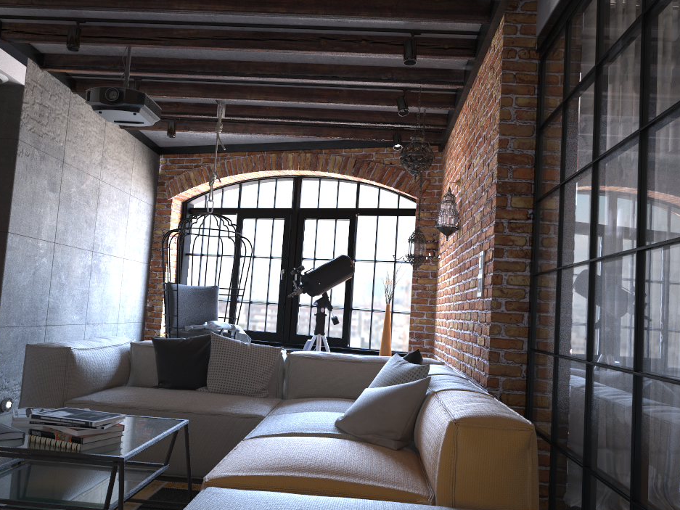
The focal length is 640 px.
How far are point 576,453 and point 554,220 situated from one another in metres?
1.05

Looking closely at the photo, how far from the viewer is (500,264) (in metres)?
3.32

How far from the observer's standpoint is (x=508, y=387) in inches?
129

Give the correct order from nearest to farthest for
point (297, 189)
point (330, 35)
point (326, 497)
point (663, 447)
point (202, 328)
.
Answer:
point (663, 447)
point (326, 497)
point (330, 35)
point (202, 328)
point (297, 189)

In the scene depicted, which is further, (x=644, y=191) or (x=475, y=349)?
(x=475, y=349)

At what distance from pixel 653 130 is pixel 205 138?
567 centimetres

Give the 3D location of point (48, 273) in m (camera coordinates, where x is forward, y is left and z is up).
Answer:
(5.11, 2.33, -0.15)

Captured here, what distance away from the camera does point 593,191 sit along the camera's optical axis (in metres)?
2.44

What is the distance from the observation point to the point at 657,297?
1.86 meters

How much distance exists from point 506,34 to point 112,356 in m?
2.97

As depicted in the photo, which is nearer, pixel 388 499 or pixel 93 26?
pixel 388 499

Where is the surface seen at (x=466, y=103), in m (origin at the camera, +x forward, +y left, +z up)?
(4.79, -0.94, 1.12)

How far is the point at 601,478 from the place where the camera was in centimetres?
218

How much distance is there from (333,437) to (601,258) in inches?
51.8

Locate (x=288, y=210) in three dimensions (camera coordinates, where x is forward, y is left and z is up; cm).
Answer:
(720, 58, 50)

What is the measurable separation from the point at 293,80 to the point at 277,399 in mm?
2294

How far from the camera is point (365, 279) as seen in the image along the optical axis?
45.0m

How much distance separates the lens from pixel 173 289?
555cm

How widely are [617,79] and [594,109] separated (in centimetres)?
20

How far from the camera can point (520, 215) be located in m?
3.34

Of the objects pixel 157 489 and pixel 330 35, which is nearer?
pixel 157 489

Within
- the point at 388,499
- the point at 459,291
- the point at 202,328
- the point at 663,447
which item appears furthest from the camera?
the point at 202,328

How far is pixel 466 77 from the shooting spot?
14.8 feet
